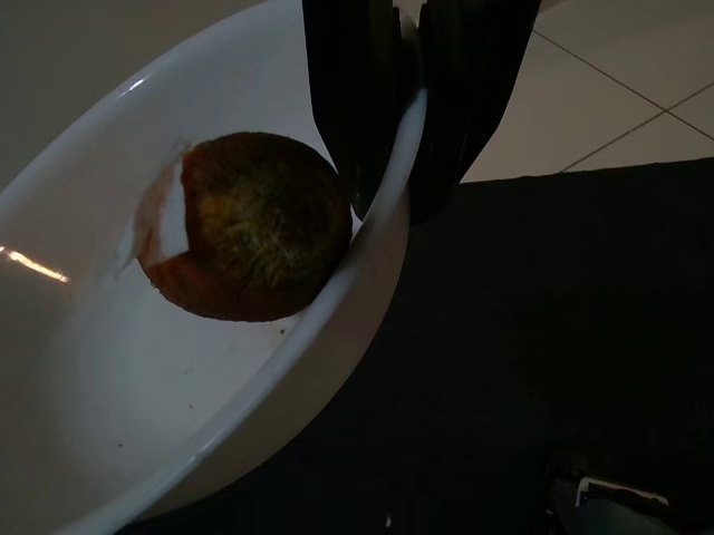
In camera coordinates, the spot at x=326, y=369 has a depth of 2.9 in.
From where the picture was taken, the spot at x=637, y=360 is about 16.0 in away.
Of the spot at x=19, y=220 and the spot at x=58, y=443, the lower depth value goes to the spot at x=58, y=443.
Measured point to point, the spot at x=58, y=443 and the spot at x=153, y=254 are 3.7 in apart.
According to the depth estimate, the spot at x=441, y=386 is 17.8 in from the camera.
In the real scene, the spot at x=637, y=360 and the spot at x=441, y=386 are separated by 7.2 in, point to point.
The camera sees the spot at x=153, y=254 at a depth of 3.0 in.
